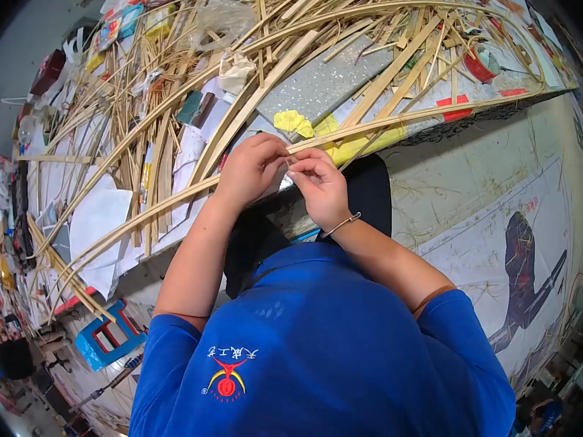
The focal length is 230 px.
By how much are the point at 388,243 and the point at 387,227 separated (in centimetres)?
28.8

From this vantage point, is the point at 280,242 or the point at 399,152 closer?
the point at 280,242

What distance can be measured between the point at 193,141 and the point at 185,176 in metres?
0.07

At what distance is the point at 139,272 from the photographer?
3.891 feet

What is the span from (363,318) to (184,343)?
21.8 cm

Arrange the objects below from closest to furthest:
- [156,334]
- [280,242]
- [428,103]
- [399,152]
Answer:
[156,334]
[428,103]
[280,242]
[399,152]

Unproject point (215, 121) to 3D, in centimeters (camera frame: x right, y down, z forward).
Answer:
(-14.0, -18.2, 37.2)

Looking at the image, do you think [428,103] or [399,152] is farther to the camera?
[399,152]

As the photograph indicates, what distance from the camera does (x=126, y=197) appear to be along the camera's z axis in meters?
0.38

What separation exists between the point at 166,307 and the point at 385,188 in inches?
23.41

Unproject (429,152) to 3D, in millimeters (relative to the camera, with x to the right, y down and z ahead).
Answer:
(751, -365, 1024)

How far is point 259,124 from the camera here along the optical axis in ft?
1.29

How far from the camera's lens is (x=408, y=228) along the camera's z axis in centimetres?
106.8

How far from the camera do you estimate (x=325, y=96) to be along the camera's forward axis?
14.00 inches

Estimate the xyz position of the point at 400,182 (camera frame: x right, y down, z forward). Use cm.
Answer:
(56.3, -19.0, 106.2)

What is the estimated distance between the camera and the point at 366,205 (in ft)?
1.98

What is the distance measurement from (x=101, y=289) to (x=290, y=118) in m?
0.60

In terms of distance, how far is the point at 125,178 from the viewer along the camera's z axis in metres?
0.40

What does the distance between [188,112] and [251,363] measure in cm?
42.7

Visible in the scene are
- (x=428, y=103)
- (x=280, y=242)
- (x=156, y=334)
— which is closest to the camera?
(x=156, y=334)

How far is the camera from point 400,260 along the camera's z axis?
0.967 ft

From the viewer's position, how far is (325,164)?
1.033ft
